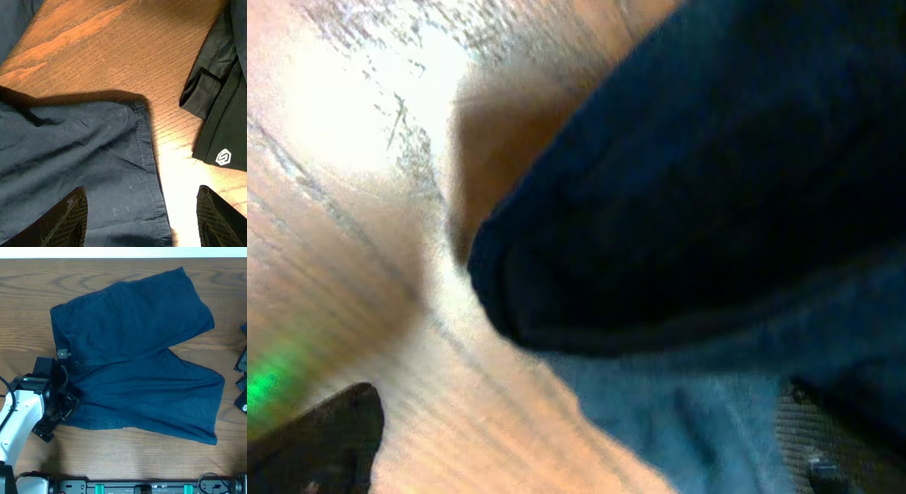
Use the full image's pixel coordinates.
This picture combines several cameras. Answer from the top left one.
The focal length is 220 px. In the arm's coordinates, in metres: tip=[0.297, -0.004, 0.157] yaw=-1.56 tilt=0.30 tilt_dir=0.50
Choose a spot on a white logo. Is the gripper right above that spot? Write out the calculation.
White logo: at (224, 157)
Where the gripper would land: (161, 128)
Error right in the picture ≈ 0.070 m
Error up in the picture ≈ -0.028 m
Picture right, in the arm's axes = (cos(yaw), sin(yaw)) = (cos(-1.56), sin(-1.56)) = (0.011, -1.000)
Picture up, in the arm's axes = (-sin(yaw), cos(yaw)) = (1.000, 0.011)
Move = error right * picture right + error up * picture up = 0.070 * (0.011, -1.000) + (-0.028) * (1.000, 0.011) = (-0.027, -0.070) m
New position = tip + move = (0.297, -0.004) + (-0.027, -0.070) = (0.270, -0.074) m
Length of the move = sqrt((-0.027)^2 + (-0.070)^2) = 0.075 m
Lined up (within 0.02 m)? 0.075 >= 0.02, so no
